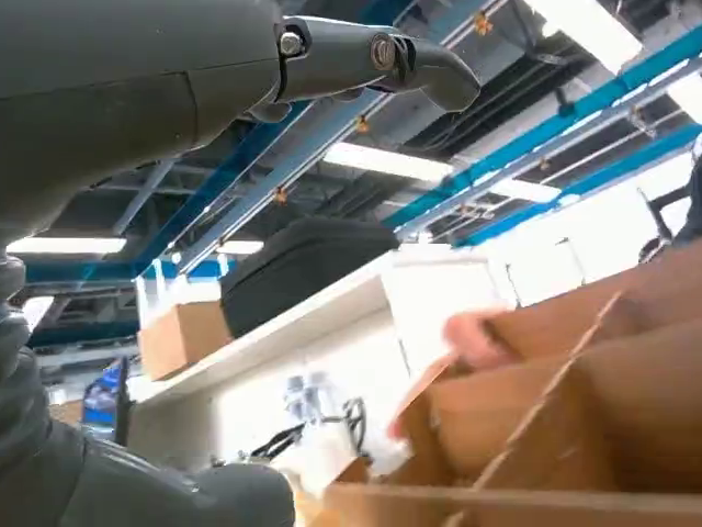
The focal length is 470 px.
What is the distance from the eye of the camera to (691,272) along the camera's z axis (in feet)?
0.677

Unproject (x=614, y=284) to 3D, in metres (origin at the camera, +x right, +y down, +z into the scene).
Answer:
(0.133, 0.011, 0.234)

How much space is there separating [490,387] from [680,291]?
0.097 meters

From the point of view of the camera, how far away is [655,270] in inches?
8.59

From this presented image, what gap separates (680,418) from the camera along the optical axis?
6.71 inches

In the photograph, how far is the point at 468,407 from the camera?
0.243 meters

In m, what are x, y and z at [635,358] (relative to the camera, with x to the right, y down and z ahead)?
(0.110, 0.037, 0.179)

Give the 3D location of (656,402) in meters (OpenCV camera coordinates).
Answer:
(0.116, 0.053, 0.175)

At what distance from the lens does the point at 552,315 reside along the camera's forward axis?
260 mm

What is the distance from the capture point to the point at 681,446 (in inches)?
6.74

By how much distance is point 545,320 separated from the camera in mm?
263

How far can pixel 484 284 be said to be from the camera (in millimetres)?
616

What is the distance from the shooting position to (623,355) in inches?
7.15
